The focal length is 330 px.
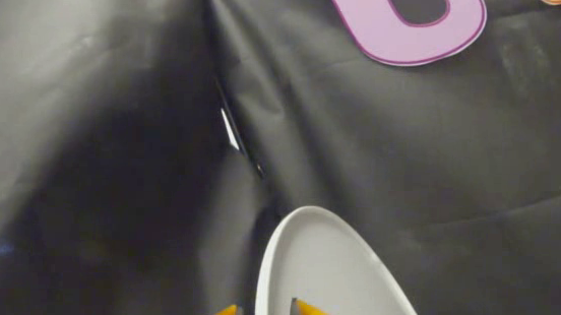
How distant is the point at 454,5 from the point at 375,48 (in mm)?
191

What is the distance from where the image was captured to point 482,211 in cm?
50.8

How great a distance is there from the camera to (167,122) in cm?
45.4

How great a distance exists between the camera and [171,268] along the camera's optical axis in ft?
1.260

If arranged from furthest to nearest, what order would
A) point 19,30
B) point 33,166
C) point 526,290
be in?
point 526,290
point 19,30
point 33,166

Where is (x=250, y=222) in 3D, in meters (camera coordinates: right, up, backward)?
(-0.045, -0.112, -0.494)

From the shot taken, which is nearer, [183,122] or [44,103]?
[44,103]

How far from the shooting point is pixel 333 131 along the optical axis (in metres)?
0.622

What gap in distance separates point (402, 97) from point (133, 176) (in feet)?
1.540

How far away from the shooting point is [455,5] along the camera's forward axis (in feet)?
1.637

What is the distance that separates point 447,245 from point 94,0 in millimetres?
790

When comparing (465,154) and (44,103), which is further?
(465,154)

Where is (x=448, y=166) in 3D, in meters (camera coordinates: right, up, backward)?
(0.297, -0.013, -0.537)

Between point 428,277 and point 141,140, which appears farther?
point 428,277

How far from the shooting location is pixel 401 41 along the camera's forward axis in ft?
1.832

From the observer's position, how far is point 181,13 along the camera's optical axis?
0.543 m

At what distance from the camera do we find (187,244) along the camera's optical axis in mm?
416

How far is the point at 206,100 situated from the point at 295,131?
0.170 m

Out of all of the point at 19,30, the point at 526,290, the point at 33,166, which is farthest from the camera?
the point at 526,290

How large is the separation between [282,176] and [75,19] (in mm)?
461

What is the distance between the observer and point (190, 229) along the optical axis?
1.413ft

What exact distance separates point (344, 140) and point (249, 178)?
0.199 m

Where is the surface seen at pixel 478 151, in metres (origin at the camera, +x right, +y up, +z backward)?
(0.346, 0.017, -0.511)
